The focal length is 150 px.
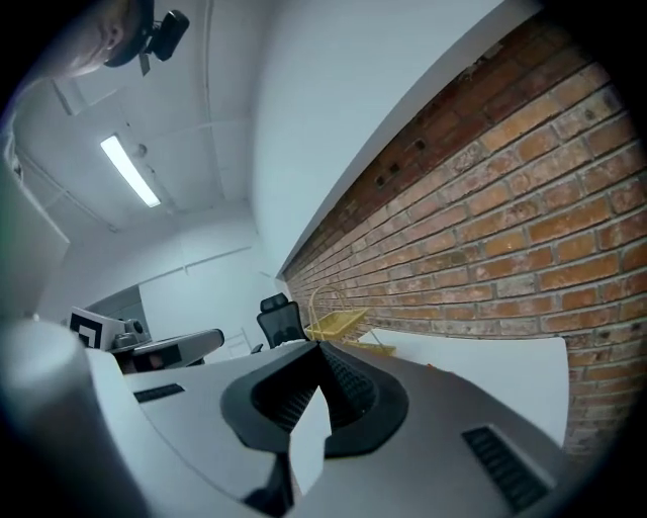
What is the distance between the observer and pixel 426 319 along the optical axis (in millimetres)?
507

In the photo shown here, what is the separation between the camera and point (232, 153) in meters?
1.682

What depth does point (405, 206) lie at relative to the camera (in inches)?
18.33

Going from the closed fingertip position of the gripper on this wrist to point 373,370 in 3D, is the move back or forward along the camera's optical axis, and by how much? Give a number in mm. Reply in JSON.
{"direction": "back", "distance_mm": 42}

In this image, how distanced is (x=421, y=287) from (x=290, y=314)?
1501 mm

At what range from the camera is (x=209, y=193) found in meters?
2.260

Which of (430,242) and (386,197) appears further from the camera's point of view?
(386,197)

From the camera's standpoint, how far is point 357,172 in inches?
20.01

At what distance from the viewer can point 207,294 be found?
2203 mm

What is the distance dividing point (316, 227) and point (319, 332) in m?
0.683

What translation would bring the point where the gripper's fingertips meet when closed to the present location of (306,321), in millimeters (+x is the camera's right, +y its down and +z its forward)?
(-192, 698, 1976)

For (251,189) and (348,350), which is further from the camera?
(251,189)

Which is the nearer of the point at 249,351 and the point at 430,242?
the point at 430,242

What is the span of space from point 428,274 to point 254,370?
0.567 metres

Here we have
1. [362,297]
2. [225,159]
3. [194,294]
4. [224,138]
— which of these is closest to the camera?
[362,297]

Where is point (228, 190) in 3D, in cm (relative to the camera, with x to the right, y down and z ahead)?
(-166.7, -139.7, 236.5)

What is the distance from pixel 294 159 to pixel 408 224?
677 mm

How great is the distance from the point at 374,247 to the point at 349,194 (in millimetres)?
278

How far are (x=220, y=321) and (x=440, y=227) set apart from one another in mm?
2897

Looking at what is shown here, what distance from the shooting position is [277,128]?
0.787 metres

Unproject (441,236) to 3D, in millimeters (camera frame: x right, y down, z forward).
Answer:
(365, -96, 391)

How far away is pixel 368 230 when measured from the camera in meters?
0.654

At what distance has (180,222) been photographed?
2192mm

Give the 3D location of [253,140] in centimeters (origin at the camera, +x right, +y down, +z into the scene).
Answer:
(-76.4, -143.9, 135.2)

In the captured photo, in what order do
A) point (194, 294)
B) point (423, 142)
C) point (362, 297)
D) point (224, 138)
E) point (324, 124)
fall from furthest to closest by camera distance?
point (194, 294), point (224, 138), point (362, 297), point (324, 124), point (423, 142)

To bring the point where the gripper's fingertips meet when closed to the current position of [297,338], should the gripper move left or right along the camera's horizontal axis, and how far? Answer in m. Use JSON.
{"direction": "left", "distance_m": 0.254}

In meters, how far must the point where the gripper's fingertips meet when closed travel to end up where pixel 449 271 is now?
0.501
